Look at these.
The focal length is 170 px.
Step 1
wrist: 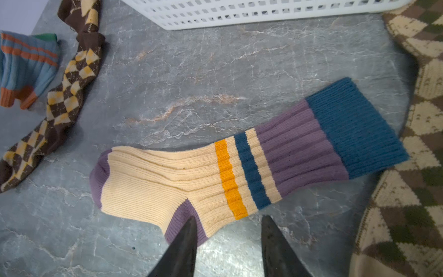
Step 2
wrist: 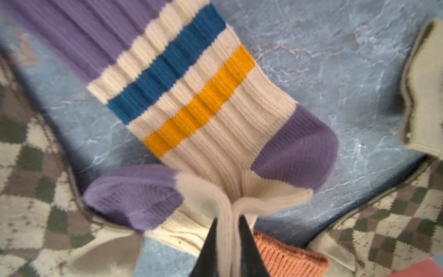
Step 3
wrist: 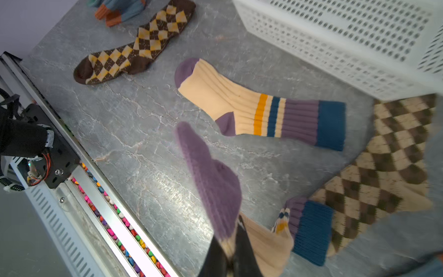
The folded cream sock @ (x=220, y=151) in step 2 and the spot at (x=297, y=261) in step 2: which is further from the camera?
Of the folded cream sock @ (x=220, y=151) in step 2 and the spot at (x=297, y=261) in step 2, the one farther from the camera is the spot at (x=297, y=261) in step 2.
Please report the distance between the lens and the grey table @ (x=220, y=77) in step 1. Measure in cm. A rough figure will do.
The distance between the camera and the grey table @ (x=220, y=77) in step 1 comes out to 20cm.
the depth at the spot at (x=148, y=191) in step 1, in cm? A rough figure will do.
From where the picture was taken, the spot at (x=148, y=191) in step 1 is about 20cm away.
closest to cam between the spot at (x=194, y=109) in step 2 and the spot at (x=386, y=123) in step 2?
Between the spot at (x=194, y=109) in step 2 and the spot at (x=386, y=123) in step 2, the one more in the foreground is the spot at (x=194, y=109) in step 2.
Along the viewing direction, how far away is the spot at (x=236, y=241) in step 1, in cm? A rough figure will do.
The spot at (x=236, y=241) in step 1 is at a depth of 15cm.
